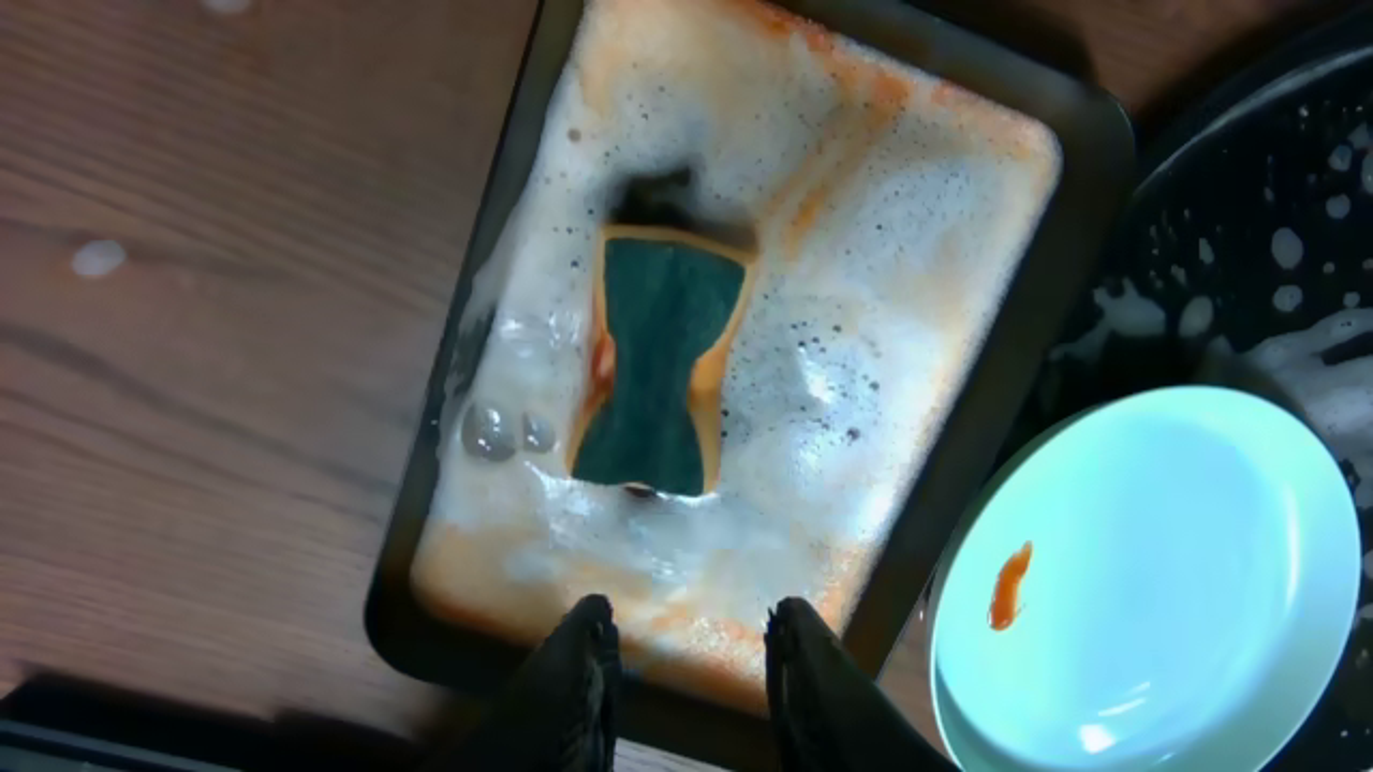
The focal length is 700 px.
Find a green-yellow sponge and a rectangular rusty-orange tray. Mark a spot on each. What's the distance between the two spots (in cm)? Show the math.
Green-yellow sponge: pixel (653, 367), depth ≈ 23.7 cm
Rectangular rusty-orange tray: pixel (902, 215), depth ≈ 24.9 cm
Difference across the image ≈ 10.4 cm
Depth difference = 24.9 - 23.7 = 1.2 cm
Distance = sqrt(difference across the image^2 + depth difference^2) = sqrt(10.4^2 + 1.2^2) = 10.5 cm
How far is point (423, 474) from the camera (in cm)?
26.6
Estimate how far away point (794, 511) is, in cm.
27.7
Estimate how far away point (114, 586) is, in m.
0.284
